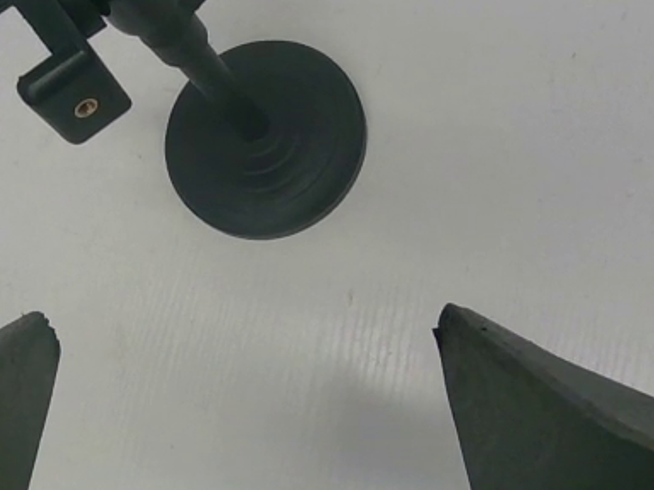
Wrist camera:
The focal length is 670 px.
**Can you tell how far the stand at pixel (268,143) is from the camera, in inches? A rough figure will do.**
14 inches

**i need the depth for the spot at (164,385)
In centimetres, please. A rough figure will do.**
35 centimetres

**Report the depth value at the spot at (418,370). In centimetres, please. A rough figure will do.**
33 centimetres

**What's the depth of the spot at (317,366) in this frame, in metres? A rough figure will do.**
0.34 metres

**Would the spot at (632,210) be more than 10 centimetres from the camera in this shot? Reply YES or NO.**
YES

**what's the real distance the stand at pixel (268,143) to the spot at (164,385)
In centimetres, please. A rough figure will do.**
14 centimetres

